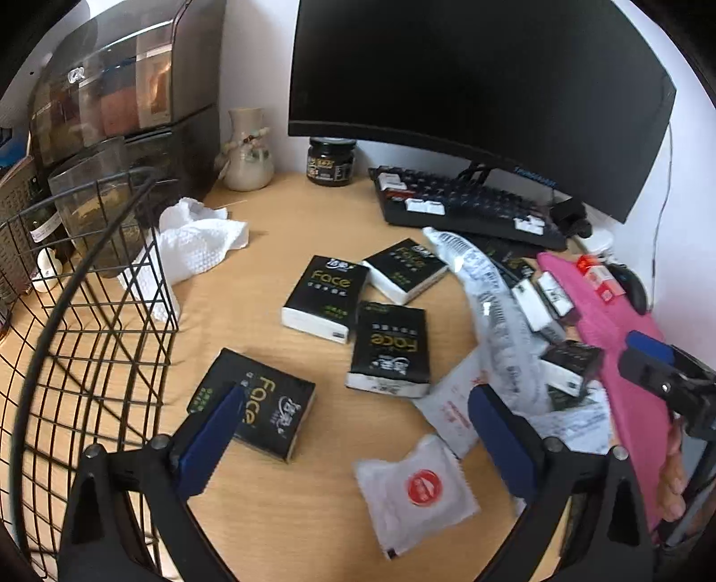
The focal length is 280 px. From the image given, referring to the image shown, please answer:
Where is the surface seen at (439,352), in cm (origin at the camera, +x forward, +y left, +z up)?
(19.7, -6.3, -3.5)

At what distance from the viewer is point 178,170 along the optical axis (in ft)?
0.71

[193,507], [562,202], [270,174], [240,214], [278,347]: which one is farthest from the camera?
[562,202]

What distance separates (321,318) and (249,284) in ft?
0.26

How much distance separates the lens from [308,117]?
195 mm

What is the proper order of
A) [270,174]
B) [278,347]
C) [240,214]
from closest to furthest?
[278,347], [240,214], [270,174]

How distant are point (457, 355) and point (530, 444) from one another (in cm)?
13.6

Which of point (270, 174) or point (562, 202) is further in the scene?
point (562, 202)

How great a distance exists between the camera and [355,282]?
20.1 centimetres

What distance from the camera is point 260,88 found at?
0.27 meters

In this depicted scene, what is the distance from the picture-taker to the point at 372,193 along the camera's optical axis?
35.3cm

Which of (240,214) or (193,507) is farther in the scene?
(240,214)

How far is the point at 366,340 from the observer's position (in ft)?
0.55

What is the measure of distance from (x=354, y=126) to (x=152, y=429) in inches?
10.99

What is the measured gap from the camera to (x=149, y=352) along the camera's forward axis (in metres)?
0.16

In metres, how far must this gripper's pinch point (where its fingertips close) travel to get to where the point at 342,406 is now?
0.04

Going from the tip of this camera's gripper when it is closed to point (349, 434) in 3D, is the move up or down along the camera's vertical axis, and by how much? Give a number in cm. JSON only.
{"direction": "down", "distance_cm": 4.2}

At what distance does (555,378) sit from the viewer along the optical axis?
0.16 meters

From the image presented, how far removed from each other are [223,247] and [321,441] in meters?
0.19

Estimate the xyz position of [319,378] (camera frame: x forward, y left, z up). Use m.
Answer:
(0.171, 0.022, -0.047)

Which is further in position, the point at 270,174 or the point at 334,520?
the point at 270,174

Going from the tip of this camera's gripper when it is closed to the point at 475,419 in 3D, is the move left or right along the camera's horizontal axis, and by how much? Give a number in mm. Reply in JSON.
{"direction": "right", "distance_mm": 50}

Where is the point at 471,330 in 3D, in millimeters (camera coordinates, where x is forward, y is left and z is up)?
(215, -98, -22)

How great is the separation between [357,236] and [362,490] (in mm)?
231

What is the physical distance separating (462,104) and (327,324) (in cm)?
23.1

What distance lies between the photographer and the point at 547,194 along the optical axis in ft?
1.37

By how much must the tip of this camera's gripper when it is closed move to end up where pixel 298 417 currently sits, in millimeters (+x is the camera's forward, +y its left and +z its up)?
(1, 29, -23)
